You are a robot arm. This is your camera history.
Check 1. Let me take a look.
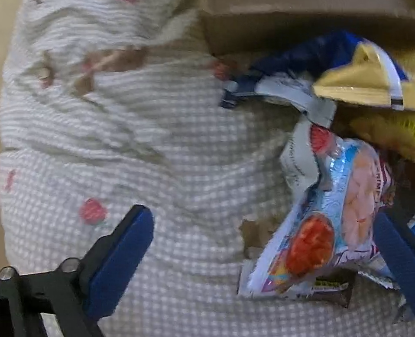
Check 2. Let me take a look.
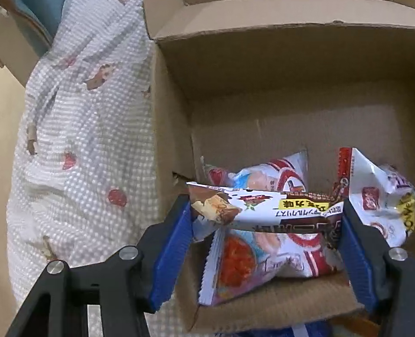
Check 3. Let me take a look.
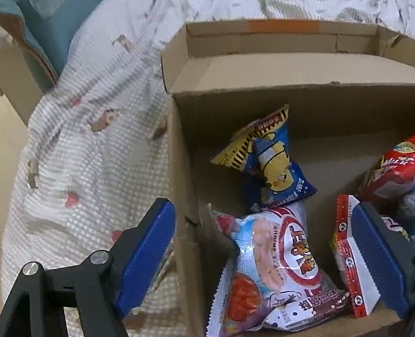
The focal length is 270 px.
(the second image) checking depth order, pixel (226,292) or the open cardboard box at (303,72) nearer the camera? Pixel (226,292)
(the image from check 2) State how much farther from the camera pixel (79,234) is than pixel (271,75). 1.8 inches
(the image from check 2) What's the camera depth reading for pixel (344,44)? 6.4 inches
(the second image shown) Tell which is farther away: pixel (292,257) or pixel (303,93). Pixel (303,93)
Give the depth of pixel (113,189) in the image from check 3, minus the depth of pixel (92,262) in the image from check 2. 2.5 inches
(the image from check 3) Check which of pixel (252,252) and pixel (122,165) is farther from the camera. Pixel (122,165)
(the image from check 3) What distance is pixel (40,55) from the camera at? 13.6 inches
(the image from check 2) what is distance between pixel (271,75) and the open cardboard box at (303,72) 1.2 inches
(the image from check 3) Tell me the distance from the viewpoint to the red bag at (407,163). 6.2 inches
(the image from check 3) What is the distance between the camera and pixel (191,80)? 8.1 inches
